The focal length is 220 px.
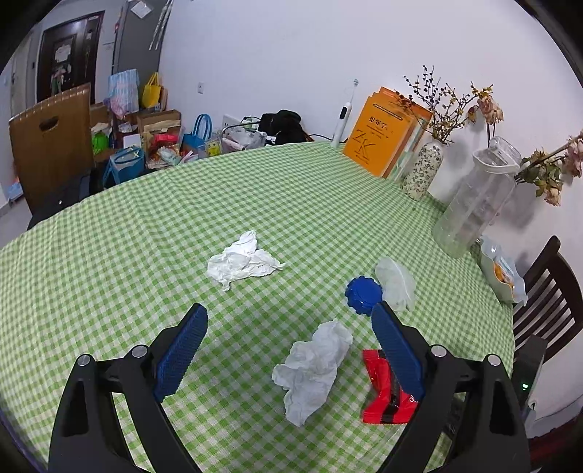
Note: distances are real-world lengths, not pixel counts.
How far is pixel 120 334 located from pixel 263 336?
0.493ft

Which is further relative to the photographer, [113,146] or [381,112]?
[113,146]

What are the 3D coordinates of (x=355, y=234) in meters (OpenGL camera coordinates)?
(0.114, 0.018, -0.368)

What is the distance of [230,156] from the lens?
45.3 centimetres

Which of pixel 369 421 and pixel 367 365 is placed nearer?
pixel 369 421

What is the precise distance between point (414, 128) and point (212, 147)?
647mm

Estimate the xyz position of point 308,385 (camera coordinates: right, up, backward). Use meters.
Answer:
(0.018, -0.128, -0.174)

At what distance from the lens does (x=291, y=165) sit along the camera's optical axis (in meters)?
0.49

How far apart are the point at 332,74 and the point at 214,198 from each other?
2.346 ft

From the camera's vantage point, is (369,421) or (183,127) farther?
(183,127)

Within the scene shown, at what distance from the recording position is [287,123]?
2.567ft

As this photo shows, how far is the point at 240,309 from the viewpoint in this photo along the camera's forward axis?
0.738 feet

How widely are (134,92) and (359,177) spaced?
2.33 metres

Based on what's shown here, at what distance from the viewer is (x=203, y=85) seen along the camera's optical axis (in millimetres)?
1205

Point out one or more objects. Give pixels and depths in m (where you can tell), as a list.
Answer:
- red snack wrapper [382, 392]: 0.170 m
- wall stand orange books [379, 134]: 0.547 m
- tall clear jar [474, 196]
- crumpled clear plastic bag [395, 283]
- crumpled white tissue [313, 368]: 0.185 m
- blue ridged cap [362, 294]: 0.259 m

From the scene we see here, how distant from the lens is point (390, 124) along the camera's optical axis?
0.51 m

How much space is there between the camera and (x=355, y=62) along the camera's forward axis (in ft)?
1.88

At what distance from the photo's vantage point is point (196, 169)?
39.0cm
